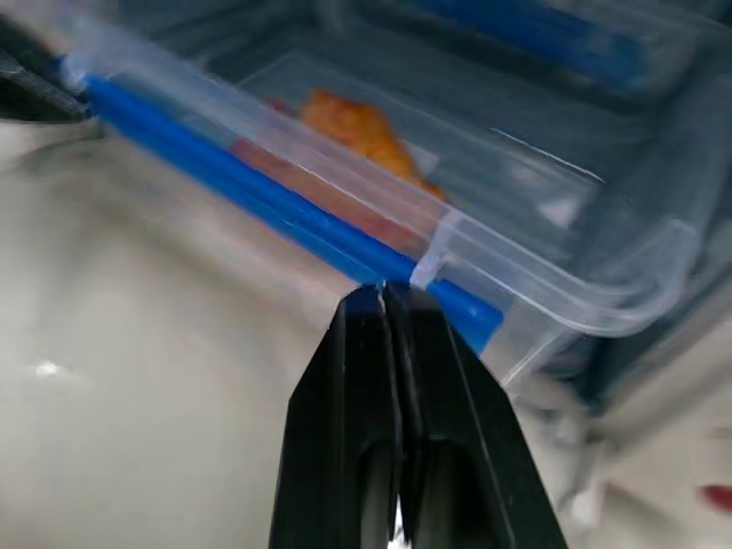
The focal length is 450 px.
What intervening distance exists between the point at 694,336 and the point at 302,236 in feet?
0.315

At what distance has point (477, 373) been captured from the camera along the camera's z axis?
6.7cm

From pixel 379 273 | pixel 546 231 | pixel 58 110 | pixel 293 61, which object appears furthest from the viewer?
pixel 293 61

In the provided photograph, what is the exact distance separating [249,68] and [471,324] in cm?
21.0

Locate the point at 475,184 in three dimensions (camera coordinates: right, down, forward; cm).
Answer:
(5.4, -4.1, 21.1)

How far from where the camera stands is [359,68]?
10.58 inches

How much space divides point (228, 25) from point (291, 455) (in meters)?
0.230

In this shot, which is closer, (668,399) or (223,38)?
(668,399)

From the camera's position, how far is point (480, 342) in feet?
0.318

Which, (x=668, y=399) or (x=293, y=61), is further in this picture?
(x=293, y=61)

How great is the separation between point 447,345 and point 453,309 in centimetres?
2.9

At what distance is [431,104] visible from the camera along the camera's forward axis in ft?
0.822

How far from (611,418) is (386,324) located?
0.301 feet

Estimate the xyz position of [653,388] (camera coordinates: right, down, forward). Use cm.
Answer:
(7.4, 2.9, 11.2)

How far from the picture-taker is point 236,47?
234 mm

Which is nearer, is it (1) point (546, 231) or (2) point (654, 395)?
(2) point (654, 395)

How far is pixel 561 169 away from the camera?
21.9 centimetres

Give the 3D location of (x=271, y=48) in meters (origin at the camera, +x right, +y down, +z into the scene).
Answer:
(-0.050, -0.127, 0.254)

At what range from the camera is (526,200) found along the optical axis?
0.677ft

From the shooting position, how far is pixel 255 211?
0.127 meters

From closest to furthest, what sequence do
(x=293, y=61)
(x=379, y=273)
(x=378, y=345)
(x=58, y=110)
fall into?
(x=378, y=345) → (x=379, y=273) → (x=58, y=110) → (x=293, y=61)

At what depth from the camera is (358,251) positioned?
109 mm

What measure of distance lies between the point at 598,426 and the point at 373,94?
0.203 metres
